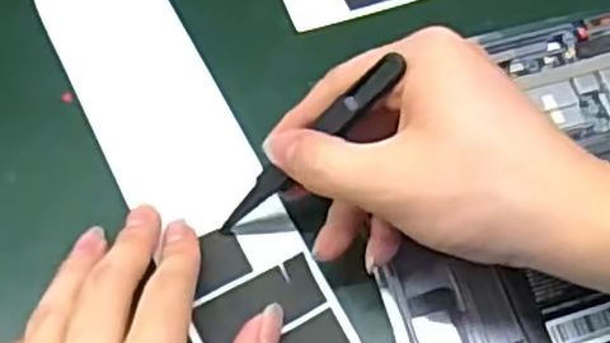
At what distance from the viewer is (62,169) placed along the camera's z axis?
370 millimetres

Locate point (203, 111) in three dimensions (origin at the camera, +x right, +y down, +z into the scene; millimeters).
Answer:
(-45, -28, 382)

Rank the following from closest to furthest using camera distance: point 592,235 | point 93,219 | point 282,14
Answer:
point 592,235 → point 93,219 → point 282,14

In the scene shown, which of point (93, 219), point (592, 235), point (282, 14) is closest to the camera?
point (592, 235)

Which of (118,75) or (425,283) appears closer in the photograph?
(425,283)

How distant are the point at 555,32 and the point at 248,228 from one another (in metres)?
0.170

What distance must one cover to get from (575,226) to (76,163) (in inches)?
8.50

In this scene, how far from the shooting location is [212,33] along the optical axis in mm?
400

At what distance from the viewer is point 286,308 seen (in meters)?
0.339

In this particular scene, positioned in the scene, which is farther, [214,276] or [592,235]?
[214,276]

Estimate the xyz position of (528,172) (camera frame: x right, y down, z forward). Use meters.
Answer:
(0.074, 0.000, 0.267)

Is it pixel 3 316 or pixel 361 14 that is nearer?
pixel 3 316

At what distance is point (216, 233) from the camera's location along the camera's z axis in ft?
1.156

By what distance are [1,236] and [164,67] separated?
10.1 cm

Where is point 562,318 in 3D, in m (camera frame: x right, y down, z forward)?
(0.101, 0.058, 0.316)

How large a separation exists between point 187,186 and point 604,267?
0.596ft

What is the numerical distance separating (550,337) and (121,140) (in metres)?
0.202

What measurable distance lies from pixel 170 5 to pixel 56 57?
0.190 ft

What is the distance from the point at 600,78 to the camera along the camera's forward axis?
36.6 centimetres

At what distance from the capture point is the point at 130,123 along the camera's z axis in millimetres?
380

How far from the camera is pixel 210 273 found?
0.346 metres

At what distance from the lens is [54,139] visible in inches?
14.85

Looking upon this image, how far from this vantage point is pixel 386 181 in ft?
0.900
